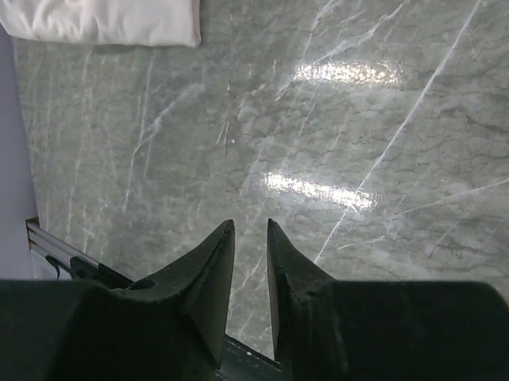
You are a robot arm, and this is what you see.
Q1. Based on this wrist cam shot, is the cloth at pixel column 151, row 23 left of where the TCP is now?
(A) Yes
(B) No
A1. A

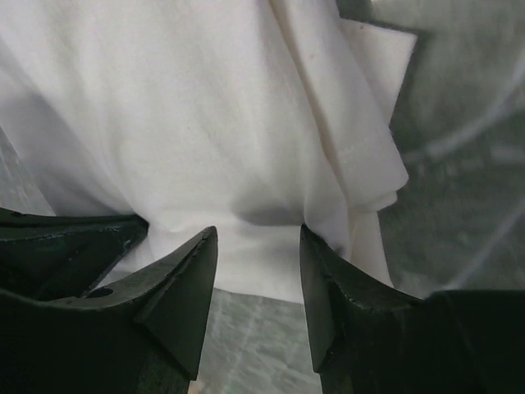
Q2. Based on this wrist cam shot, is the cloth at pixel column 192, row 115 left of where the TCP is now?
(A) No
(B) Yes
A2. B

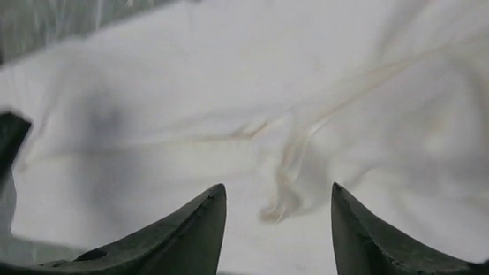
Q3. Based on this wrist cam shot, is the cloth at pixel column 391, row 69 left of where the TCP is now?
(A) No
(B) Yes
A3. A

